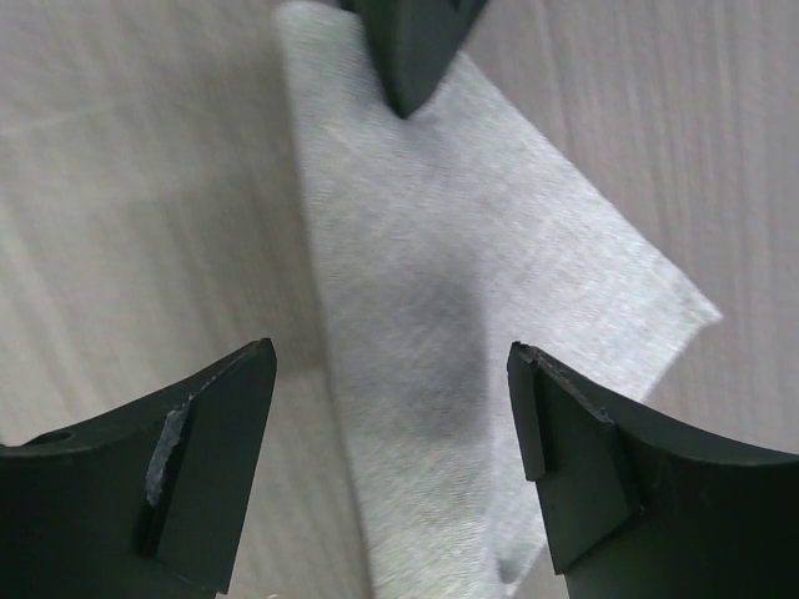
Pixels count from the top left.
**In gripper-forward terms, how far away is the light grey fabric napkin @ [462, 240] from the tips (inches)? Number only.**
2.3

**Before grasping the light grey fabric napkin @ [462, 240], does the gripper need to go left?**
no

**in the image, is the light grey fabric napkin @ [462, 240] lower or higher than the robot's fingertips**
higher

